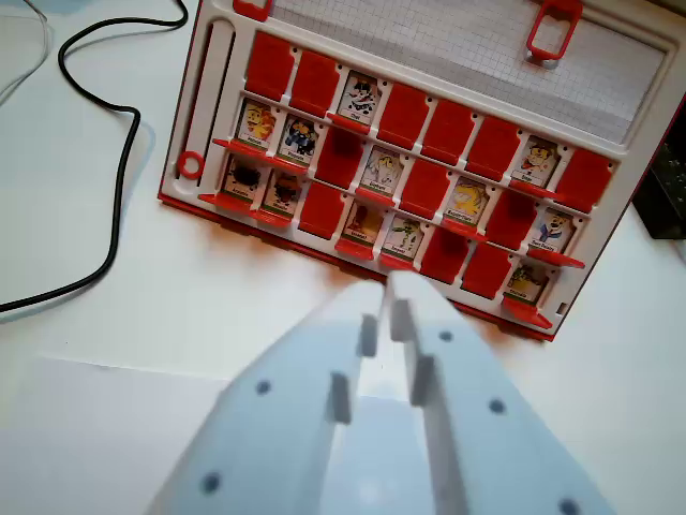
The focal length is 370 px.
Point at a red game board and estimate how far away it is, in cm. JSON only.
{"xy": [204, 102], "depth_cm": 25.3}
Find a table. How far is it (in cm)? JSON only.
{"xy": [130, 322], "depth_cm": 23.3}
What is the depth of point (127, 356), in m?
0.223
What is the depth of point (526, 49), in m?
0.229
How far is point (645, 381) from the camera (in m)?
0.279
